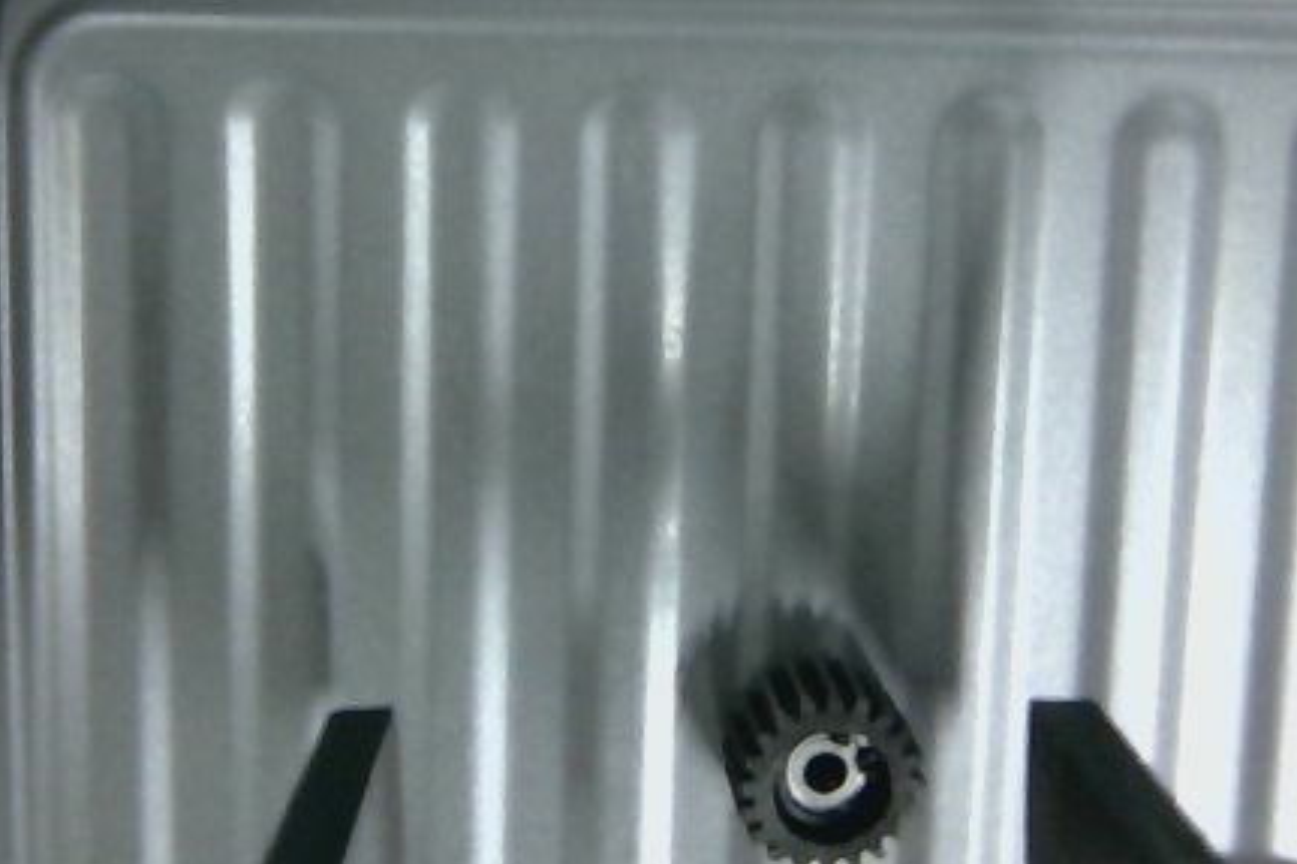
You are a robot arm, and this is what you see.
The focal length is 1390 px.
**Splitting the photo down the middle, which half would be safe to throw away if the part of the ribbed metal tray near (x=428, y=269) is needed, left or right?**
right

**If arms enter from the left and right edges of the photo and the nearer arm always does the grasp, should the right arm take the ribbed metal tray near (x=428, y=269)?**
no

